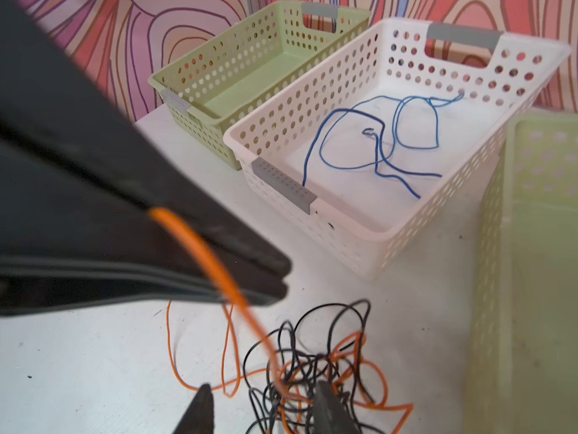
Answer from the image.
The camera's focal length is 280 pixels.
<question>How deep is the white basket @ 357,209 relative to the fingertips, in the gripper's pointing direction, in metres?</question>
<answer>Looks like 0.231m.</answer>
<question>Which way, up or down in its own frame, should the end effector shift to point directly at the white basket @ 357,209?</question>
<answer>It's down.</answer>
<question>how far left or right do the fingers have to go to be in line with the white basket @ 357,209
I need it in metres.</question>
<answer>It comes to 0.114m right.</answer>
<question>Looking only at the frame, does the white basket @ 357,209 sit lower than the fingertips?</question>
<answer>No.</answer>
